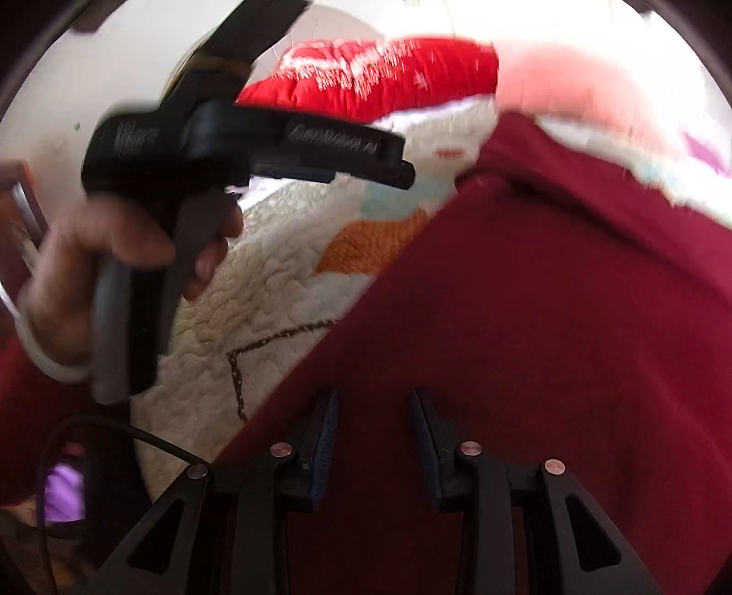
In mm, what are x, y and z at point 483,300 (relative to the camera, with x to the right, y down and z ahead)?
(58, -12, 132)

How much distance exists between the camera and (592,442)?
0.080 metres

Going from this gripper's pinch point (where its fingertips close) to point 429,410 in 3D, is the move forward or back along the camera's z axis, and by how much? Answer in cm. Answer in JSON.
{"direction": "back", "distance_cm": 3.2}

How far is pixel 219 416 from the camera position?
0.142 meters

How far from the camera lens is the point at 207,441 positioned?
0.134m

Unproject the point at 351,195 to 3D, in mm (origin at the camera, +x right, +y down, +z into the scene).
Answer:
(-16, -127, 258)

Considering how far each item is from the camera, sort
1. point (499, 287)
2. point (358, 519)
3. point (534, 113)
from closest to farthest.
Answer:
point (358, 519) < point (499, 287) < point (534, 113)

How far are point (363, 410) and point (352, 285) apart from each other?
8.1 cm

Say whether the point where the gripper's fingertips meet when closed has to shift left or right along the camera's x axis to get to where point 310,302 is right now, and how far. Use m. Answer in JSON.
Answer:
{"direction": "left", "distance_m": 0.036}

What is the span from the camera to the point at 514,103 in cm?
30.9

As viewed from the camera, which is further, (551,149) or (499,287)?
(551,149)

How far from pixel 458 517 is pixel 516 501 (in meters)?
0.030

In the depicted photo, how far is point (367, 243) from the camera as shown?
195 mm

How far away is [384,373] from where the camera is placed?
12.5 centimetres

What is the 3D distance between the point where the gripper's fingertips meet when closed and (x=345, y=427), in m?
0.019

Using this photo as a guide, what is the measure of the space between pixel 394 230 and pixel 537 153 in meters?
0.141

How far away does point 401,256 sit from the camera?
163 mm

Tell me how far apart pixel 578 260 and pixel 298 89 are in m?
0.527

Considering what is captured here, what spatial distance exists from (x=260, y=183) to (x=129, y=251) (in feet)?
1.272

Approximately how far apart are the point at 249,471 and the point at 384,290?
0.111 m

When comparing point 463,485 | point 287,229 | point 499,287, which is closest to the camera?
point 463,485

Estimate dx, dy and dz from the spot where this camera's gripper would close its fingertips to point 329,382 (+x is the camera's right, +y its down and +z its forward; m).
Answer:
(-0.019, -0.010, -0.001)

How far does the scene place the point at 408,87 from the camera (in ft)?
1.376

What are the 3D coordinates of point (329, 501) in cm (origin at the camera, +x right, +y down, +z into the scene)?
(-1.5, 7.2, 9.9)

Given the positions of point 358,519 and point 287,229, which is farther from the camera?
point 287,229

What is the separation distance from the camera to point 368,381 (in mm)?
125

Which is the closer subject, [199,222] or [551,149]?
[199,222]
